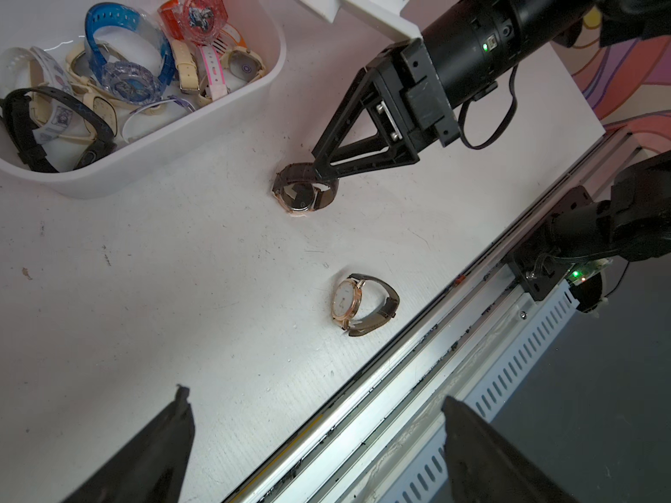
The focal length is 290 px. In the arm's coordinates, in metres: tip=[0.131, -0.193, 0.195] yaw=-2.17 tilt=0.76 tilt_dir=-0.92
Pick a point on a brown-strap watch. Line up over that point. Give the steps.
Brown-strap watch: at (304, 193)
Where the gripper would land: (257, 361)
Gap right in the picture ≈ 0.036 m
Gap up in the picture ≈ 0.147 m
Picture right, in the arm's axes = (cos(yaw), sin(yaw)) = (cos(-2.17), sin(-2.17)) = (-0.564, -0.826)
Picture up, in the arm's axes = (-sin(yaw), cos(yaw)) = (0.826, -0.564)
Move = gap right × picture right + gap up × picture up = 0.036 × (-0.564, -0.826) + 0.147 × (0.826, -0.564) = (0.101, -0.113) m
Target = tip + move = (0.131, -0.193) + (0.101, -0.113) = (0.232, -0.306) m
Distance to move = √(0.101² + (-0.113)²) = 0.152 m
Lined up before moving (within 0.02 m)? 0.152 ≥ 0.02, so no
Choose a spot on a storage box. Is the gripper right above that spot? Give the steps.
Storage box: at (168, 152)
Where the gripper would land: (257, 361)
Gap right in the picture ≈ -0.087 m
Gap up in the picture ≈ 0.166 m
Picture right, in the arm's axes = (cos(yaw), sin(yaw)) = (cos(-2.17), sin(-2.17)) = (-0.564, -0.826)
Picture up, in the arm's axes = (-sin(yaw), cos(yaw)) = (0.826, -0.564)
Move = gap right × picture right + gap up × picture up = -0.087 × (-0.564, -0.826) + 0.166 × (0.826, -0.564) = (0.186, -0.022) m
Target = tip + move = (0.131, -0.193) + (0.186, -0.022) = (0.317, -0.215) m
Distance to move = √(0.186² + (-0.022)²) = 0.187 m
Lined up (within 0.02 m)? 0.187 ≥ 0.02, so no
